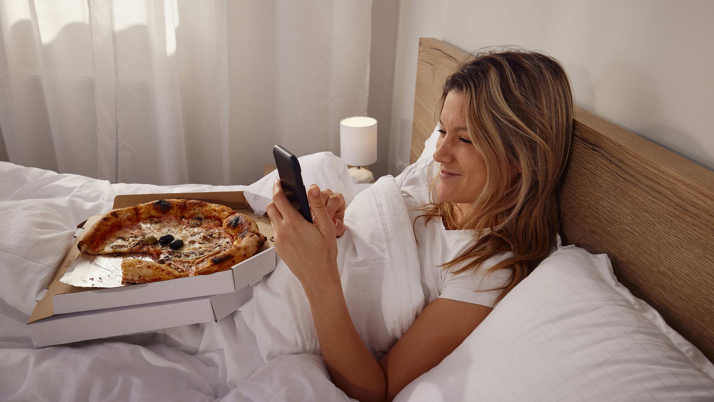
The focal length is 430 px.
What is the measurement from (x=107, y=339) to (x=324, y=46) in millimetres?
1756

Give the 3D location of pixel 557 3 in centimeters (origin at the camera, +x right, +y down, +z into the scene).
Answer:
(47, -46, 102)

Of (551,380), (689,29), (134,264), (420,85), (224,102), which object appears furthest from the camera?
(224,102)

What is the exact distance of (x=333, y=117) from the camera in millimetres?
2352

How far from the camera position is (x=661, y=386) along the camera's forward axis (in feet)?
1.68

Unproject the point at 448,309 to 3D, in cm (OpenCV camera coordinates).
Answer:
(18, 21, 84)

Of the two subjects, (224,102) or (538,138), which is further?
(224,102)

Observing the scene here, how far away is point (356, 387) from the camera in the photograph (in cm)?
84

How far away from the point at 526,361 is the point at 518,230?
0.33 meters

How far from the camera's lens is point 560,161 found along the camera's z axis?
2.86 ft

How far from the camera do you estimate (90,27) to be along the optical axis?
6.54ft

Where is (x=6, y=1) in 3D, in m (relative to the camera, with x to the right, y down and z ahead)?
(-1.58, -0.90, 1.95)

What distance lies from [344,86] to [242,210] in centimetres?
128

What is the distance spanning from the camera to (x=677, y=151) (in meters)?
0.73

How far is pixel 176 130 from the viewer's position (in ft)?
7.36

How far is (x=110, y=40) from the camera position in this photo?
2.07 m

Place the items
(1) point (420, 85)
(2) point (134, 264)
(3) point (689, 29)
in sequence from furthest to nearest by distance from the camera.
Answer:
(1) point (420, 85) > (2) point (134, 264) > (3) point (689, 29)

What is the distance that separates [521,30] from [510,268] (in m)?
0.69

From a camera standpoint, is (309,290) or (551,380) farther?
(309,290)

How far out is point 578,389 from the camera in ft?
1.81

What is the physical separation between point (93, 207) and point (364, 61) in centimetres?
152

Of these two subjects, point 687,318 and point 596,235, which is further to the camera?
point 596,235

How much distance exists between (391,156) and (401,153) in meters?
0.23
